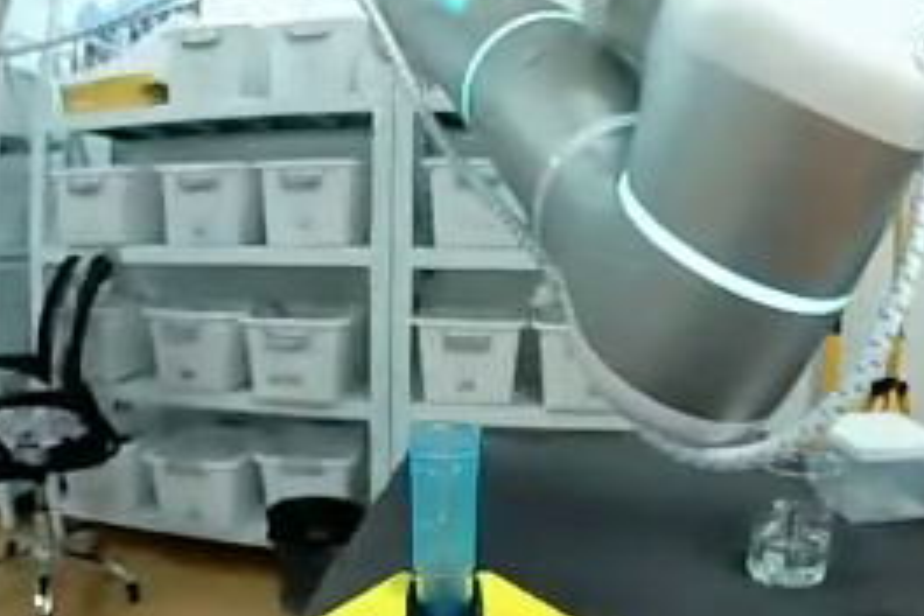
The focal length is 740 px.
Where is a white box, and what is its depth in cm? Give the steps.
Position in the image: (313, 197)
Edges: (264, 203), (365, 203)
Size in the image = 365 - 264 = 101 px
Real size: about 28.6 cm
Distance from the camera = focal length * real size / size in the image = 740 * 28.6 / 101 = 209.5 cm
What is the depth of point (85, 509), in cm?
217.3
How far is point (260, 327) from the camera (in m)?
1.946
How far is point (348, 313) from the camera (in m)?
2.099
